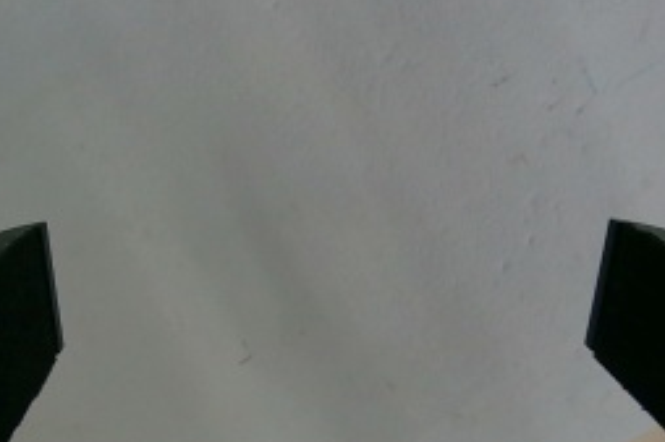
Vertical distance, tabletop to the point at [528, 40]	0.0 centimeters
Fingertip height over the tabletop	8.5 centimeters
